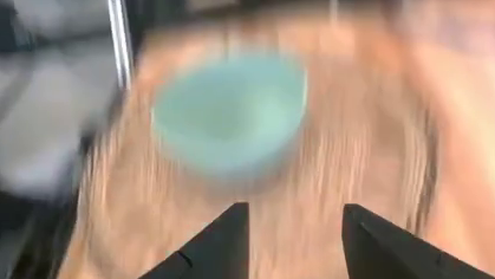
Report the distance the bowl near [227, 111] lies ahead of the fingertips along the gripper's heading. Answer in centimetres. 31.4 cm
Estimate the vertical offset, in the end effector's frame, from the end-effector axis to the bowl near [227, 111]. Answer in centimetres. down 5.0 cm
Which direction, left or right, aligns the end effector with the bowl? left
